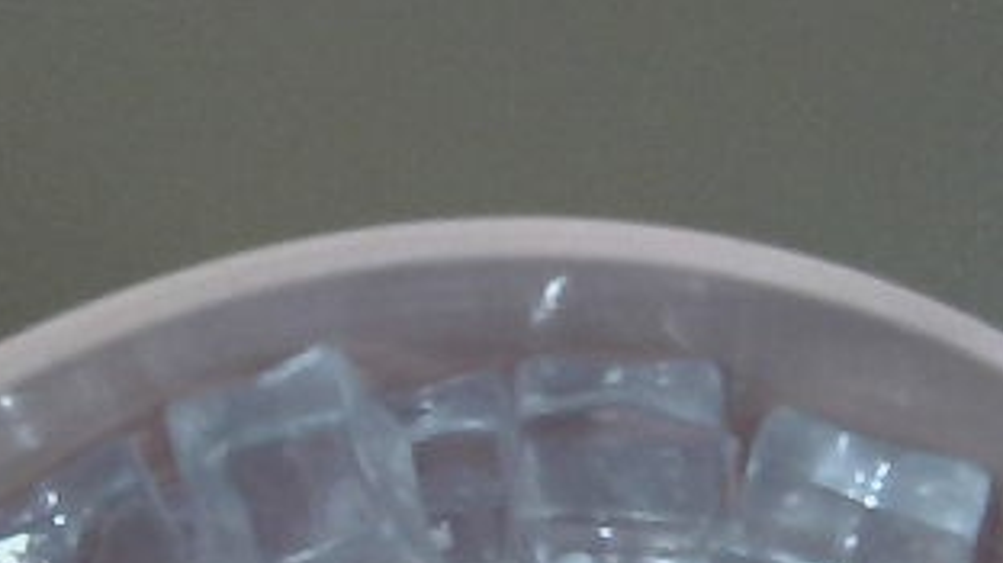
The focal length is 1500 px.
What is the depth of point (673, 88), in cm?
23.4
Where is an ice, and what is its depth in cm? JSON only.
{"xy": [316, 545], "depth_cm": 14.9}
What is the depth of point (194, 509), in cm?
14.8
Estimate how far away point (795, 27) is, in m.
0.240
